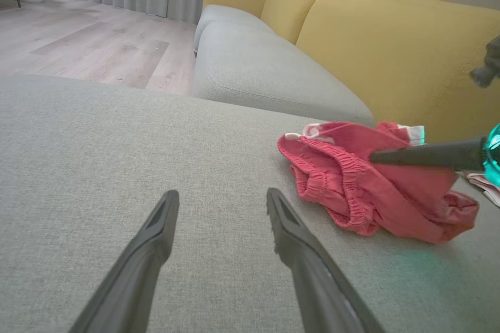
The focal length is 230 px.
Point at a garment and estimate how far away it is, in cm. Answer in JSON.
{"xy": [365, 185], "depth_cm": 21.1}
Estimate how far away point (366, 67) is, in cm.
82.3
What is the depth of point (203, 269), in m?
0.169
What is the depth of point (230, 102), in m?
0.610
